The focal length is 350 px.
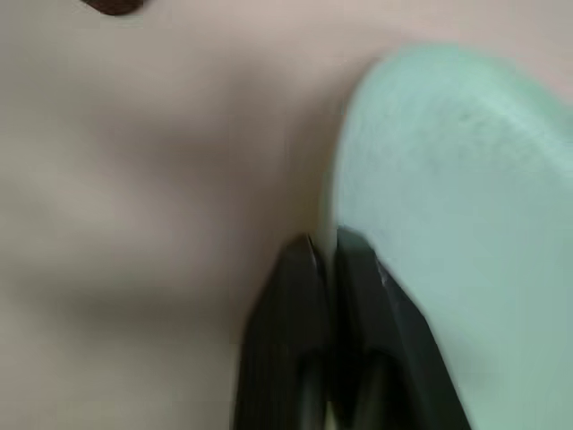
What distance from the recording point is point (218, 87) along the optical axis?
0.120m

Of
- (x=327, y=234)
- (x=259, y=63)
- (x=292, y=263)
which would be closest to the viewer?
(x=292, y=263)

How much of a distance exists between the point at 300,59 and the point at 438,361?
0.370ft

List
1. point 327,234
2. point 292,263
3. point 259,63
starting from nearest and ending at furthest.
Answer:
point 292,263
point 327,234
point 259,63

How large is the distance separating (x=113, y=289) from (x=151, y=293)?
1.0 cm

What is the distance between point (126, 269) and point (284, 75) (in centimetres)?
8.5

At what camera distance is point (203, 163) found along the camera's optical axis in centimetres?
11.1

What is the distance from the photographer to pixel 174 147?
0.109m

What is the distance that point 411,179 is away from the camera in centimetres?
12.9

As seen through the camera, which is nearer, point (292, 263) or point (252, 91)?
point (292, 263)

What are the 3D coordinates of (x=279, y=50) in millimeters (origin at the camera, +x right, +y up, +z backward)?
(-1, 61, -131)

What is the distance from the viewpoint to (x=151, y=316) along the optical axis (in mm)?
93

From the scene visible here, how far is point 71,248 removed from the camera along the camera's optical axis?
9.4 centimetres

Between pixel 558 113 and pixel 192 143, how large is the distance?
0.184 meters

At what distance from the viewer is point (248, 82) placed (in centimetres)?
12.4

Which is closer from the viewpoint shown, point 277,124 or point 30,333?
point 30,333

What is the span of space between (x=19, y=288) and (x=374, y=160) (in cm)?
11.0

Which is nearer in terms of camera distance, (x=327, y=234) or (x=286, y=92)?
(x=327, y=234)

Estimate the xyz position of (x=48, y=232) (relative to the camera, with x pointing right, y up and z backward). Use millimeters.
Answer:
(-62, -5, -93)

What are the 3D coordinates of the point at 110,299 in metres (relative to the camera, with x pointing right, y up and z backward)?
(-0.045, -0.023, -0.093)

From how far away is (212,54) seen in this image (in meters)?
0.122

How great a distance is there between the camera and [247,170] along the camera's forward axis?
0.114 meters

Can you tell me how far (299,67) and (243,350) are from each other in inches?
4.18
